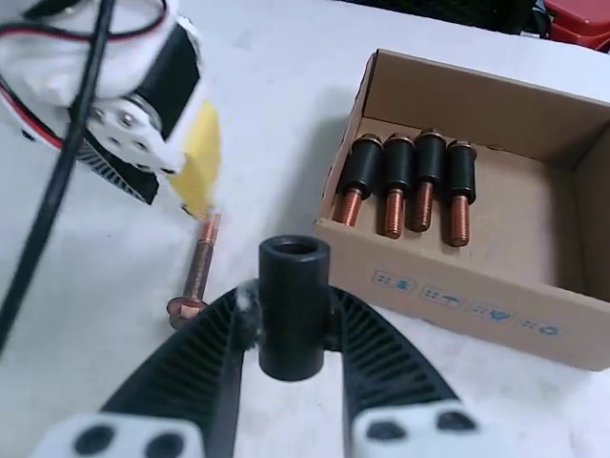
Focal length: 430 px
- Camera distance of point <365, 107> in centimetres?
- About 27.6 cm
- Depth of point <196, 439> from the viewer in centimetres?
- About 7.4 cm
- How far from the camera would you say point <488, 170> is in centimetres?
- About 26.3 cm
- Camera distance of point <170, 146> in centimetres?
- About 14.9 cm
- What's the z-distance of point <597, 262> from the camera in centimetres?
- About 21.7 cm
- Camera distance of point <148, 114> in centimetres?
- About 13.6 cm
